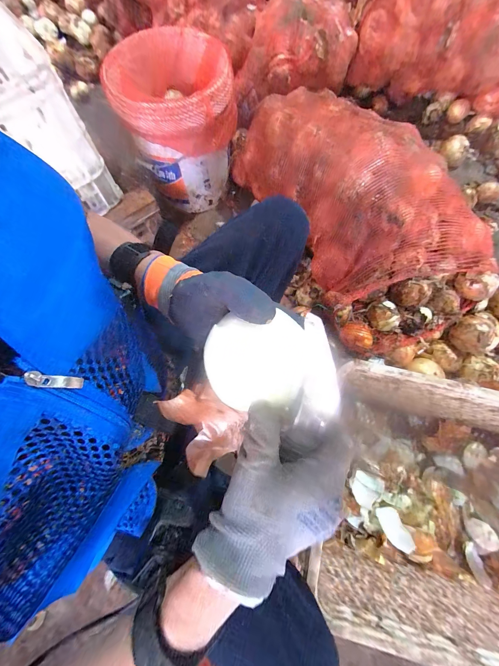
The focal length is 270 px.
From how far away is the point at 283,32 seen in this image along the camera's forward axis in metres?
0.80

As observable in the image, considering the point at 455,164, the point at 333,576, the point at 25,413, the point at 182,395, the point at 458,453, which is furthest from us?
the point at 455,164

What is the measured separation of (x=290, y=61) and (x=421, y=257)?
2.262ft

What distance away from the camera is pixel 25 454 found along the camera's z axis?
7.22 inches

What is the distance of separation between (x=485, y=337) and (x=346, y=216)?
422 mm

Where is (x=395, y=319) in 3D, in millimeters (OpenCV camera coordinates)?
(353, -32, 645)

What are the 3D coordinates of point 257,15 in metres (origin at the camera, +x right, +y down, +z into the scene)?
(0.027, -1.016, 0.855)

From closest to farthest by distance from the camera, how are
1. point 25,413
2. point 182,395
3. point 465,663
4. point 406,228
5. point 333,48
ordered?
point 25,413, point 182,395, point 465,663, point 406,228, point 333,48

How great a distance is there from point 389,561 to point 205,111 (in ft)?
3.36

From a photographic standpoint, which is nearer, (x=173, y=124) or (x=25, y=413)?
(x=25, y=413)

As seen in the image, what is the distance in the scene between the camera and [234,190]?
921 millimetres

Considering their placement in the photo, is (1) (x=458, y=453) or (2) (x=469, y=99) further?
(2) (x=469, y=99)

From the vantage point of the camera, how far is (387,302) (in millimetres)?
649

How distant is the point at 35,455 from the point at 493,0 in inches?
59.89

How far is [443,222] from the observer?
0.59m

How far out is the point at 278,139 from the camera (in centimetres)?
68.6

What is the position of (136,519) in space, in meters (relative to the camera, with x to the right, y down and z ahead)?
(-0.128, 0.211, 0.303)

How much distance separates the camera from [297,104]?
67.6 cm

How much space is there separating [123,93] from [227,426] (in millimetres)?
729

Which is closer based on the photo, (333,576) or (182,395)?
(182,395)

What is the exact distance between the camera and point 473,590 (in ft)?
1.64

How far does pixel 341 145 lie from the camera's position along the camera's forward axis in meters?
0.59

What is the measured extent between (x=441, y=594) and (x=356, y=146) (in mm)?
860
